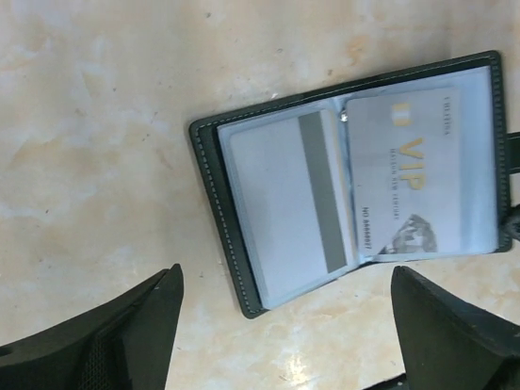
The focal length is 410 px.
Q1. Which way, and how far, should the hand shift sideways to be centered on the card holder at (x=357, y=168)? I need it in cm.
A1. Right 3.7 centimeters.

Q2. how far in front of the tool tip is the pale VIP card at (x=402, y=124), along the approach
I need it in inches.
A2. 3.4 inches.

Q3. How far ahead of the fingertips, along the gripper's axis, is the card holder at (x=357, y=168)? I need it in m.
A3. 0.078 meters.

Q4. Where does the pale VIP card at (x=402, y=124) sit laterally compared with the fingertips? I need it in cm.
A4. Right 5.8 centimeters.

